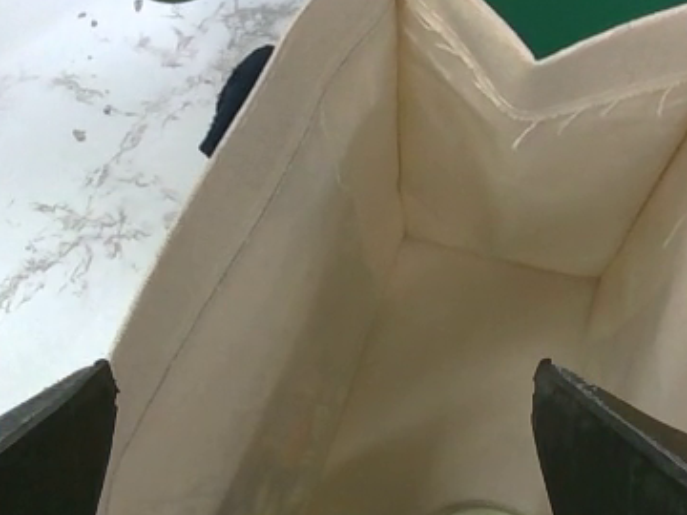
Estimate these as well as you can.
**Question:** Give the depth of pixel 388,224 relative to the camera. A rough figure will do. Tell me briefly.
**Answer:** I'd estimate 0.39 m.

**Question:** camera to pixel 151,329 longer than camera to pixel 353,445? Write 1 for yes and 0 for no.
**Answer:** 0

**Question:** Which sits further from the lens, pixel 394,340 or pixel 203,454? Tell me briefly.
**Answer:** The farther one is pixel 394,340.

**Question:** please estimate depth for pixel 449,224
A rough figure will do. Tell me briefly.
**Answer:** It's 0.40 m away.

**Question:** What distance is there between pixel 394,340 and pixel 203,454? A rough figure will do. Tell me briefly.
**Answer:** About 0.20 m apart.

